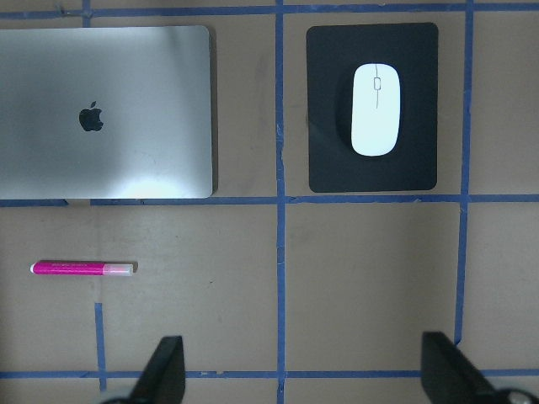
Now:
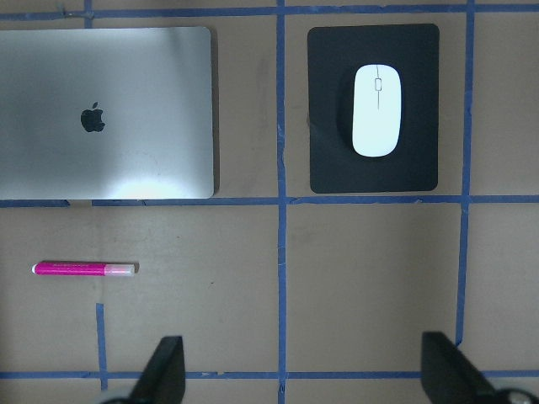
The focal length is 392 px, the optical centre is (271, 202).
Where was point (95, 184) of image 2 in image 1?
[94, 184]
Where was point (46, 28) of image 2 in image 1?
[45, 27]
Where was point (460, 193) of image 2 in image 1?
[459, 192]
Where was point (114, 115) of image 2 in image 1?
[112, 115]
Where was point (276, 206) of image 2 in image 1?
[275, 206]
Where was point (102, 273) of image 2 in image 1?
[100, 272]
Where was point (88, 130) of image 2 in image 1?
[86, 130]
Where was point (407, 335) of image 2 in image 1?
[406, 334]
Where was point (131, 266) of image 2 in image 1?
[130, 265]
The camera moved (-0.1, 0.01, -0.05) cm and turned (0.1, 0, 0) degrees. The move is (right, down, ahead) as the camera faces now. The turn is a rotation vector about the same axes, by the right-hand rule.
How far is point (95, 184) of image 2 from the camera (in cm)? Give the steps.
Same point in image 1: (94, 184)
Lens distortion: small
With the camera's turn undone = (94, 184) rotated by (-0.1, 0, 0) degrees = (94, 185)
Disparity in x = 94 - 95 = -1 px, too small to triangulate
Depth ≈ 50.9 cm
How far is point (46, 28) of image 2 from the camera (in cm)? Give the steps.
Same point in image 1: (45, 27)
Lens distortion: small
With the camera's turn undone = (45, 27) rotated by (-0.1, 0, 0) degrees = (45, 28)
Disparity in x = 45 - 46 = -1 px, too small to triangulate
Depth ≈ 49.7 cm
